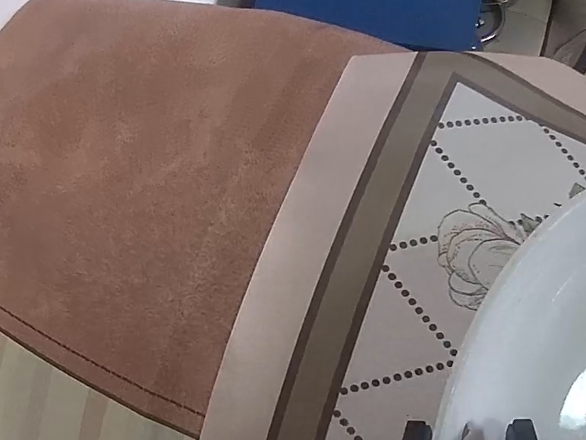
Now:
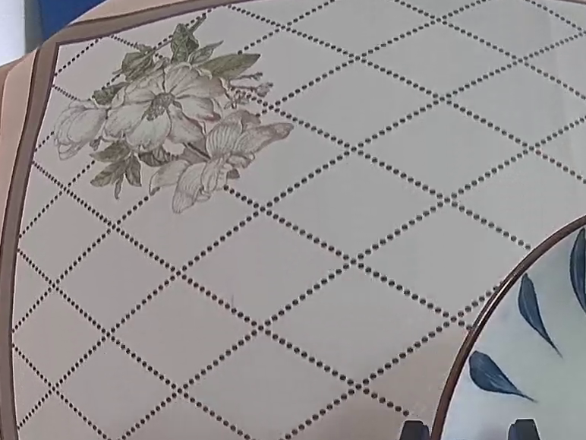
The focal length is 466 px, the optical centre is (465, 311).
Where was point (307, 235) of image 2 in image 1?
out of view
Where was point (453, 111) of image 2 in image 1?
out of view
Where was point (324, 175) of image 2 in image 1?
out of view
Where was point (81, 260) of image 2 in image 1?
out of view
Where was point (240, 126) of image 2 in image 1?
out of view
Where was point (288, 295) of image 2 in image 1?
out of view
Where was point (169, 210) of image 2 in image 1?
out of view
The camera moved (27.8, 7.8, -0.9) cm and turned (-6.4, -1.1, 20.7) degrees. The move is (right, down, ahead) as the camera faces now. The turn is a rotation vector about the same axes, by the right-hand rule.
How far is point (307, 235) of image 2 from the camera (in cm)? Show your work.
In image 1: out of view, so can't triangulate
Depth by eye ≈ 24.3 cm
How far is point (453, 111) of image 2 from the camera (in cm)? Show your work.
In image 1: out of view, so can't triangulate
Depth by eye ≈ 26.2 cm
